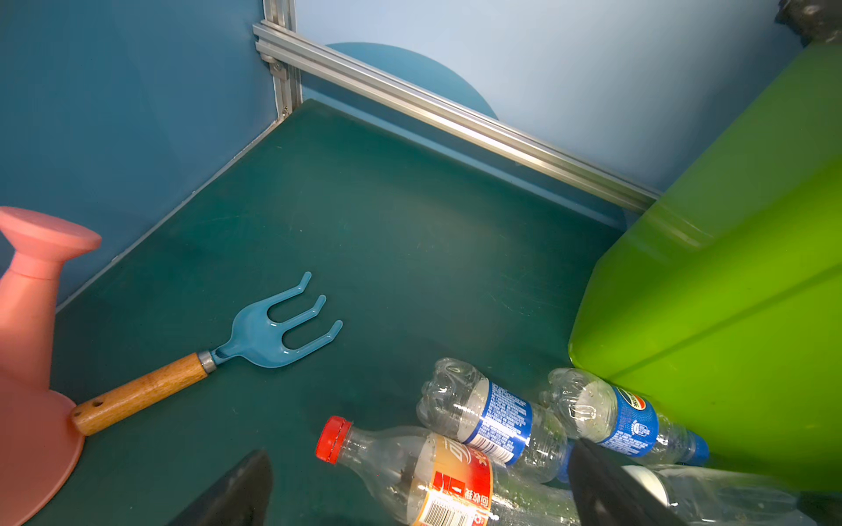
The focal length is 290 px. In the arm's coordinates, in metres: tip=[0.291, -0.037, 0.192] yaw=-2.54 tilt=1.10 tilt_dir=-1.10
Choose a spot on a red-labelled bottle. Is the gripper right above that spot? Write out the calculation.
Red-labelled bottle: at (437, 482)
Where the gripper would land: (357, 489)
Gap right in the picture ≈ 0.048 m
Gap up in the picture ≈ 0.001 m
Picture right, in the arm's axes = (cos(yaw), sin(yaw)) = (cos(-2.54), sin(-2.54)) = (-0.824, -0.566)
Picture up, in the arm's axes = (-sin(yaw), cos(yaw)) = (0.566, -0.824)
Move = gap right * picture right + gap up * picture up = 0.048 * (-0.824, -0.566) + 0.001 * (0.566, -0.824) = (-0.039, -0.028) m
Target = tip + move = (0.291, -0.037) + (-0.039, -0.028) = (0.252, -0.065) m
Distance to move = sqrt((-0.039)^2 + (-0.028)^2) = 0.048 m
Lined up (within 0.02 m)? 0.048 >= 0.02, so no
